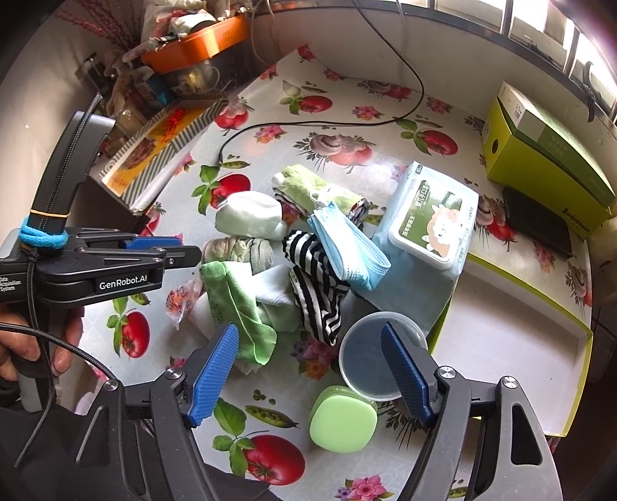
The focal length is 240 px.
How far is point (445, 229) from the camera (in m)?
0.19
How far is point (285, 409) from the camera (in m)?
0.21
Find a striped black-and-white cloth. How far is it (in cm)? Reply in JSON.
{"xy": [314, 281], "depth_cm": 20.3}
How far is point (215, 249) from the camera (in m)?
0.24
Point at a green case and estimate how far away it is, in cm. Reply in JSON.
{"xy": [343, 420], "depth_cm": 14.7}
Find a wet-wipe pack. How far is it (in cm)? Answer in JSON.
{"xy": [432, 227], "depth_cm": 19.0}
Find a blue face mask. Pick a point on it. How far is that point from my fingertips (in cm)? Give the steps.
Where the fingertips would meet: at (310, 327), depth ≈ 12.9 cm
Blue face mask: at (347, 247), depth ≈ 17.7 cm
Ahead = object depth - fingertip depth = 17.7 - 12.9 = 4.8 cm
Right of the fingertips ≈ 2.9 cm
Down from the fingertips ≈ -4.8 cm
Distance = √(ahead² + right² + down²) = √(4.8² + 2.9² + (-4.8)²) = 7.4 cm
